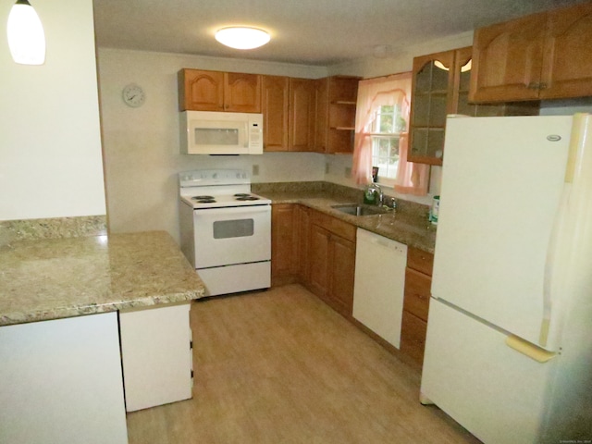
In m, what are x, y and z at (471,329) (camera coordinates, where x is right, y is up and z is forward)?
(0.87, -0.53, 2.03)

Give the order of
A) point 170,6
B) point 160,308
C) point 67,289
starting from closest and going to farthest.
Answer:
point 67,289 → point 160,308 → point 170,6

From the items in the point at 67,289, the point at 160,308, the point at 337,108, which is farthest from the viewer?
the point at 337,108

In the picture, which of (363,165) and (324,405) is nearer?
(324,405)

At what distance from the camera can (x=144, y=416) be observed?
7.34 feet

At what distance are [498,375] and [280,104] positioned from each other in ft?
10.5

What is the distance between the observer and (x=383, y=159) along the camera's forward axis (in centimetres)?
392

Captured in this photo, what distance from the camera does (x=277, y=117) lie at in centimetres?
423

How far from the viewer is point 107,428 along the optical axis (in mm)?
1851

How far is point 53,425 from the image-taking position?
1.74 m

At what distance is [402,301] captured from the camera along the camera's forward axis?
9.07ft

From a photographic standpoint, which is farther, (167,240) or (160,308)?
(167,240)

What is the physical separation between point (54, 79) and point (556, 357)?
2.81 m

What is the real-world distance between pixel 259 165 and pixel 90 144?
232 cm

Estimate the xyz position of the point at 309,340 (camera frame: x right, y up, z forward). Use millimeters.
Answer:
(103, -910, 3141)

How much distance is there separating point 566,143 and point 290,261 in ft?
9.67

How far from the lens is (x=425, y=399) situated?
2.40 m

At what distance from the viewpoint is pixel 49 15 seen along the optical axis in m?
2.18

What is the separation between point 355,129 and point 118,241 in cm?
250

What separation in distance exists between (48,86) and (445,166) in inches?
85.5

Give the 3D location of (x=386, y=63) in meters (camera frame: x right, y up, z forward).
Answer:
(0.82, 1.45, 3.75)

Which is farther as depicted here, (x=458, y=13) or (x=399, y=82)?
(x=399, y=82)

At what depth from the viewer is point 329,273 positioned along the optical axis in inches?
145
